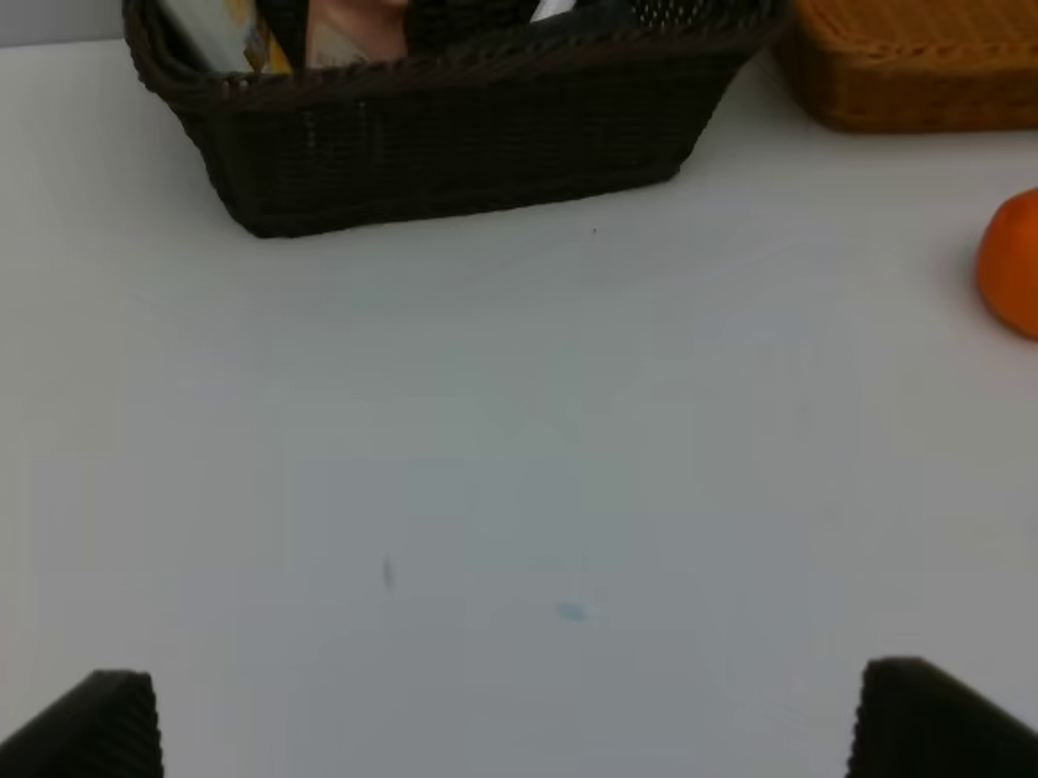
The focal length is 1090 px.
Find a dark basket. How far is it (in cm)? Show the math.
Location: (462, 129)
Endpoints: (179, 118), (707, 118)
Apparent span = 707 - 179 = 528 px
Actual span: about 19.8 cm
Distance = focal length * actual span / apparent span = 1090 * 19.8 / 528 = 40.9 cm
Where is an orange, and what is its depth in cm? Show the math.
Location: (1008, 254)
Endpoints: (1007, 202), (1007, 324)
Apparent span = 324 - 202 = 122 px
Actual span: about 4.5 cm
Distance = focal length * actual span / apparent span = 1090 * 4.5 / 122 = 40.2 cm
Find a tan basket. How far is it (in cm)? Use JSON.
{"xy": [868, 63], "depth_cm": 44.0}
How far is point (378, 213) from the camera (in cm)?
42.8
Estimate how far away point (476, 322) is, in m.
0.407
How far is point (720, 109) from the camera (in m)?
0.504
